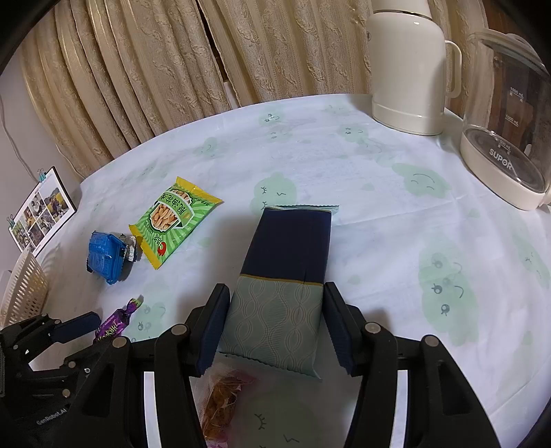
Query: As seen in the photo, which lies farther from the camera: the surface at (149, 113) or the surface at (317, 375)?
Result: the surface at (149, 113)
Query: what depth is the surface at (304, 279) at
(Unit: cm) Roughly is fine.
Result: 11 centimetres
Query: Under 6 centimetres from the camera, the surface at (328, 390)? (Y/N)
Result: N
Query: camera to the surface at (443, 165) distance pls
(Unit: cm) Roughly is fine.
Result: 17 centimetres
